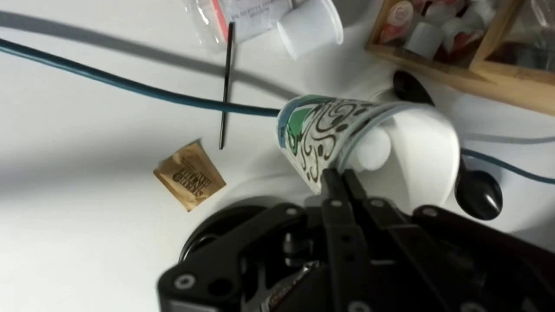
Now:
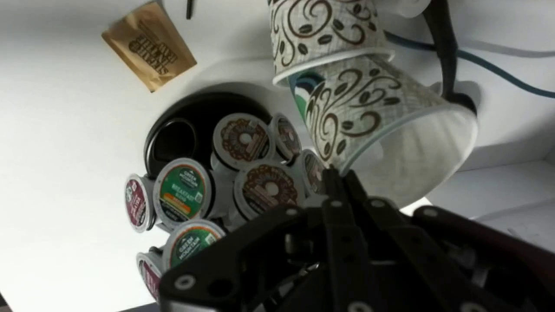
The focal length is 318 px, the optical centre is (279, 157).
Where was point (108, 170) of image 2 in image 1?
[146, 283]
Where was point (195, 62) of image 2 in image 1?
[225, 184]
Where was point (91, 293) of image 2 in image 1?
out of view
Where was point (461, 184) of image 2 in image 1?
hidden
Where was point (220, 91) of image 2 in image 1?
[246, 205]
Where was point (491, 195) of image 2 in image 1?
hidden
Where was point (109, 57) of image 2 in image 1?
[156, 187]
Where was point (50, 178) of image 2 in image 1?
[95, 294]
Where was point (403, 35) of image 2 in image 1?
hidden
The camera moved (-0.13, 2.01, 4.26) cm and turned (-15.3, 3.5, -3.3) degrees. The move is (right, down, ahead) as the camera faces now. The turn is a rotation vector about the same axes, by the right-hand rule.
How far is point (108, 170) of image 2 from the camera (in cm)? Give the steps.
In image 1: (146, 283)
Lens distortion: small
With the camera's turn undone = (146, 283) rotated by (15.3, -3.5, 3.3) degrees = (127, 186)
Disparity in x = 127 - 108 = 19 px
Pixels from centre = 127 - 279 = -152 px
Depth = (focal length * move right - pixels from centre * move ahead) / disparity = (318 * (-0.13) - (-152) * 4.26) / 19 = (-41.34 - (-647.52)) / 19 = 606.18 / 19 = 31.9 cm
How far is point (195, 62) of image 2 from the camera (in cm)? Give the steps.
In image 1: (225, 184)
Lens distortion: small
With the camera's turn undone = (225, 184) rotated by (15.3, -3.5, 3.3) degrees = (205, 94)
Disparity in y = 94 - 62 = 32 px
Pixels from centre = 94 - 157 = -63 px
Depth = (focal length * move down - pixels from centre * move ahead) / disparity = (318 * 2.01 - (-63) * 4.26) / 32 = (639.18 - (-268.38)) / 32 = 907.56 / 32 = 28.4 cm
